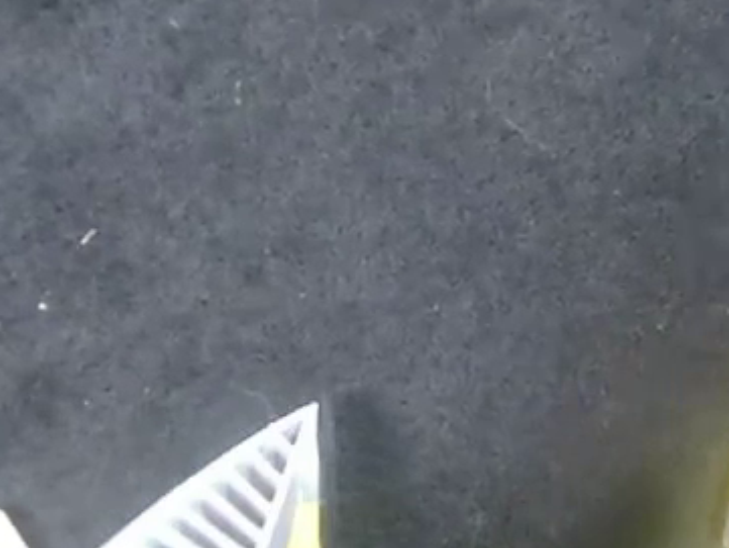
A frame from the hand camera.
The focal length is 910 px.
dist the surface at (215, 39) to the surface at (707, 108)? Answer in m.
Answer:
I get 0.077 metres.
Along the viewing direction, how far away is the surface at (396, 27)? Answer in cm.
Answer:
That's 13.8 centimetres.
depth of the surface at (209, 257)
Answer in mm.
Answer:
Roughly 138 millimetres from the viewpoint.
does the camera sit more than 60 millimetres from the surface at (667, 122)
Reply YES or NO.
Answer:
YES
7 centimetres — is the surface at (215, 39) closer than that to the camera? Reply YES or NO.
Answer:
NO
